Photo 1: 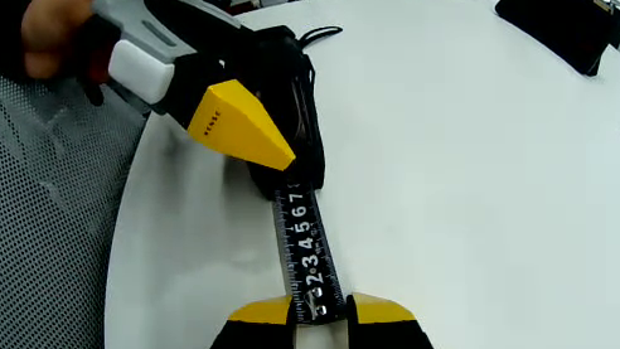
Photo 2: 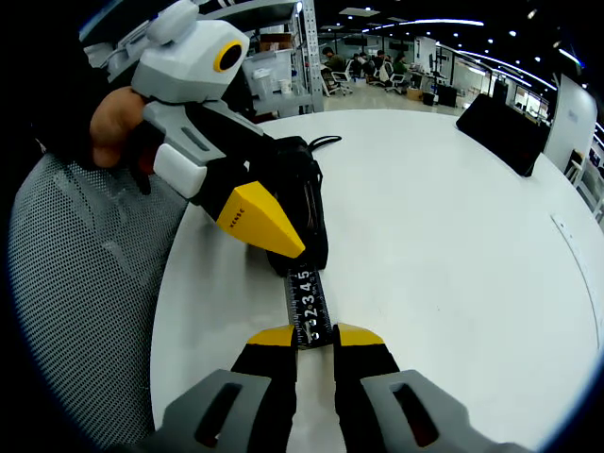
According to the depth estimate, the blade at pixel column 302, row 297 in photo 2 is 12.4 centimetres from the camera.
